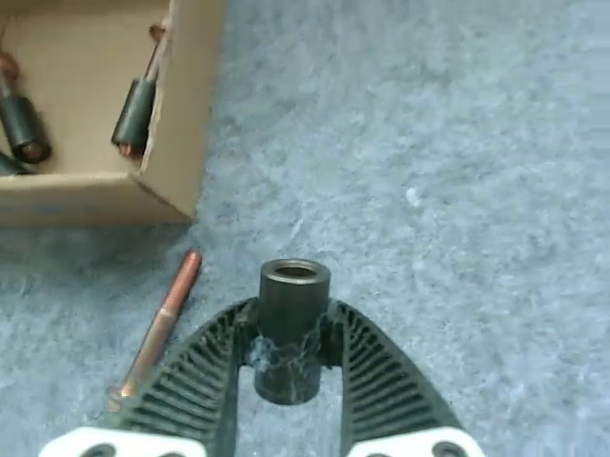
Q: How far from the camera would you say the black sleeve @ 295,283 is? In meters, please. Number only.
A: 0.107
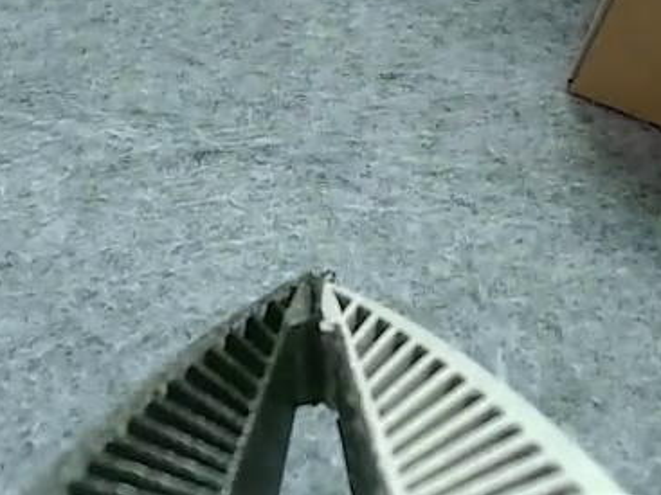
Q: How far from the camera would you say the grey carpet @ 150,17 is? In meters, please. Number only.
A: 0.242
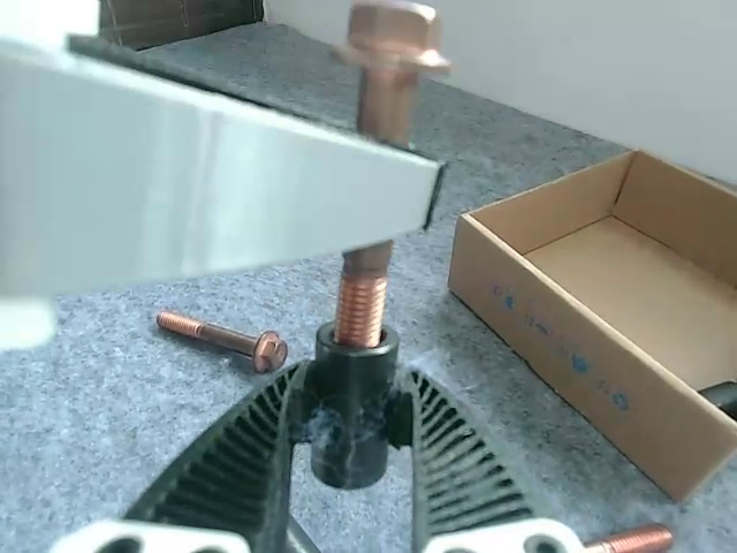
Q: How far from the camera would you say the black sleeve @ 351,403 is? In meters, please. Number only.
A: 0.110
